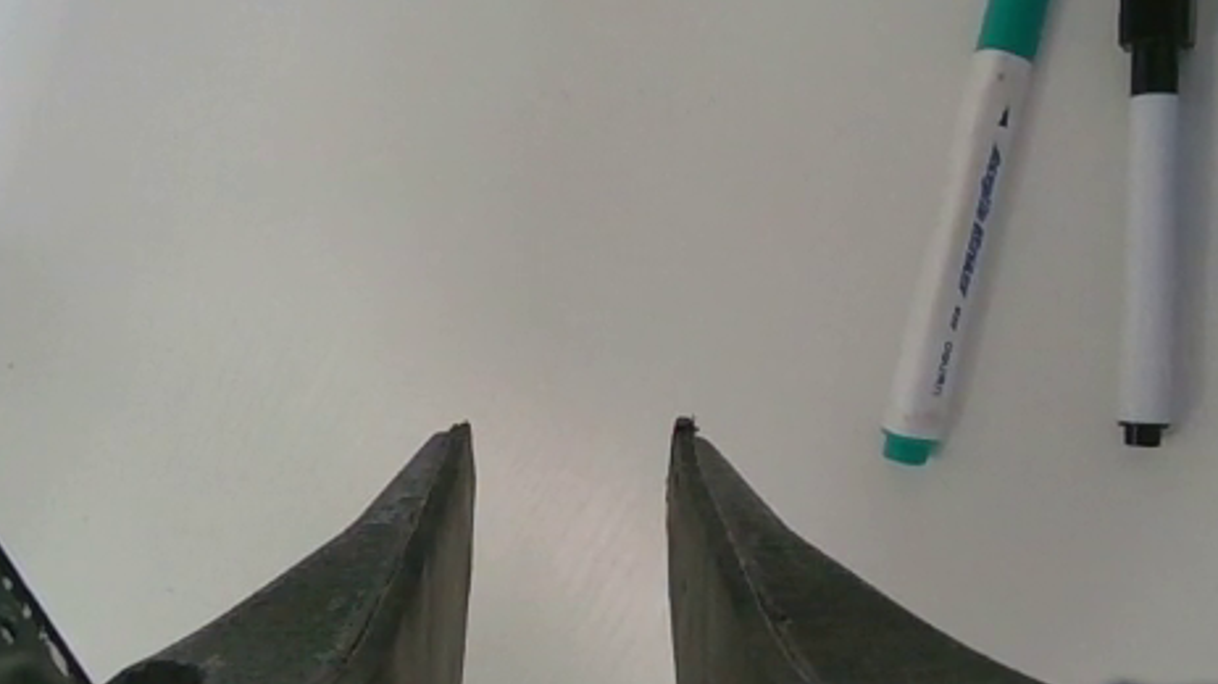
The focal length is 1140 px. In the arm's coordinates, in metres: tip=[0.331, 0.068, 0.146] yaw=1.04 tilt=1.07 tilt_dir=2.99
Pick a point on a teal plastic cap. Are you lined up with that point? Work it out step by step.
Teal plastic cap: at (903, 448)
Spot straight below the gripper: (893, 434)
Error right in the picture ≈ 0.002 m
Error up in the picture ≈ -0.003 m
Picture right, in the arm's axes = (cos(yaw), sin(yaw)) = (cos(1.04), sin(1.04)) = (0.506, 0.862)
Picture up, in the arm's axes = (-sin(yaw), cos(yaw)) = (-0.862, 0.506)
Move = error right × picture right + error up × picture up = 0.002 × (0.506, 0.862) + (-0.003) × (-0.862, 0.506) = (0.004, 0.000) m
Target = tip + move = (0.331, 0.068) + (0.004, 0.000) = (0.335, 0.068) m
Length of the move = √(0.004² + 0.000²) = 0.004 m
Lined up (within 0.02 m)? 0.004 < 0.02, so yes
